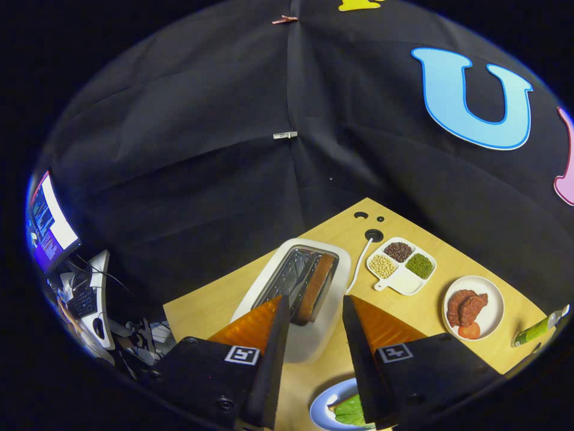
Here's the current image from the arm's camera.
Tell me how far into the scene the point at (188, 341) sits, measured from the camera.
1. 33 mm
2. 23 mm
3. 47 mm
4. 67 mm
4. 67 mm
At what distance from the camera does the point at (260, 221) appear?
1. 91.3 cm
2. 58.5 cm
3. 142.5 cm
1. 91.3 cm
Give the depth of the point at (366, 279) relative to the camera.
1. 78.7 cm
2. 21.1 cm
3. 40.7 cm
3. 40.7 cm
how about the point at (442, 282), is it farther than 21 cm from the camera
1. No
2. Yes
2. Yes
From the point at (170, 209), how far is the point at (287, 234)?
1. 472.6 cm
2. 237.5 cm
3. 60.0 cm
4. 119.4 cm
3. 60.0 cm
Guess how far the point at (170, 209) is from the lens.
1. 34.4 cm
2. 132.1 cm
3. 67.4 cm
3. 67.4 cm
